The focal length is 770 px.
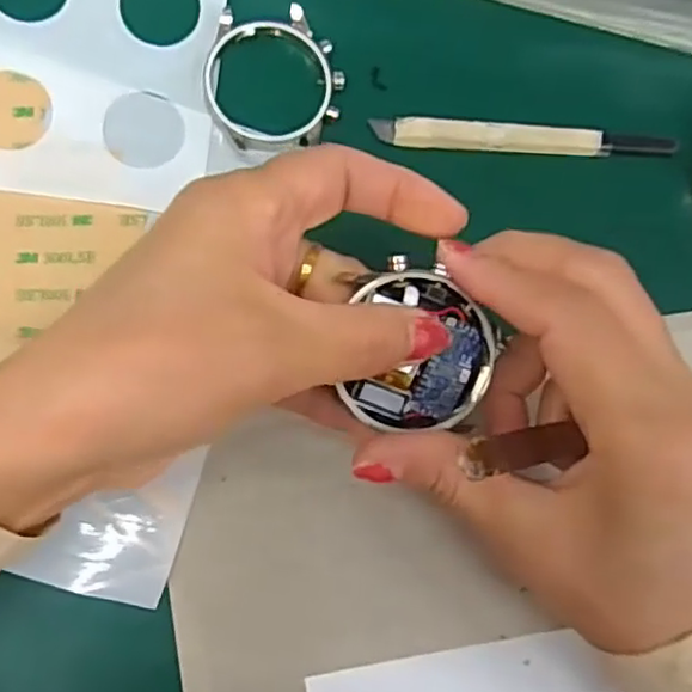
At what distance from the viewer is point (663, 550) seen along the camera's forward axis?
7.34 inches

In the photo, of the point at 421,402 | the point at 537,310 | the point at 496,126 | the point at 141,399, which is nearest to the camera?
the point at 141,399

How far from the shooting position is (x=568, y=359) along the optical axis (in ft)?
0.63

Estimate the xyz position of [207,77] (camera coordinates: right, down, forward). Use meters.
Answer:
(-0.050, -0.095, 0.278)

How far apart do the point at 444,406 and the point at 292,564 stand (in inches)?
3.18

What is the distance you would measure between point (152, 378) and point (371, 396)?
2.67 inches

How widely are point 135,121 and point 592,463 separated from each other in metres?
0.19

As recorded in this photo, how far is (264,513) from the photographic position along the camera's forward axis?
255 mm

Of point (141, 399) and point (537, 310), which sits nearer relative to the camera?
point (141, 399)

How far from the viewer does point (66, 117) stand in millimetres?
268

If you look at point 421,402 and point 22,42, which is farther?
point 22,42

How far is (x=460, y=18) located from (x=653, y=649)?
233 mm

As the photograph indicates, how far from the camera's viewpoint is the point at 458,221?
218 millimetres

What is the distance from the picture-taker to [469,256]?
0.21 meters

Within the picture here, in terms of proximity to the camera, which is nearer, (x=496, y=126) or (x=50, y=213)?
(x=50, y=213)

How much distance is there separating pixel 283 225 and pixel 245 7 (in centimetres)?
12.3

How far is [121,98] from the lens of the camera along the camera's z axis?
272 millimetres

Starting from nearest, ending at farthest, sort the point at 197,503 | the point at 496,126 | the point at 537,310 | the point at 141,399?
the point at 141,399, the point at 537,310, the point at 197,503, the point at 496,126

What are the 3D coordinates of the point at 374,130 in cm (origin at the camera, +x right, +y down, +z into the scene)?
(1.0, -7.7, 28.5)

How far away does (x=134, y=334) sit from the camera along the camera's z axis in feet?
0.58

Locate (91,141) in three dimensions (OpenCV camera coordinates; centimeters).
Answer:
(-9.0, -7.1, 26.8)

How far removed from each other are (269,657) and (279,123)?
184 millimetres

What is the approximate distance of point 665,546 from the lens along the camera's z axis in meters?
0.19
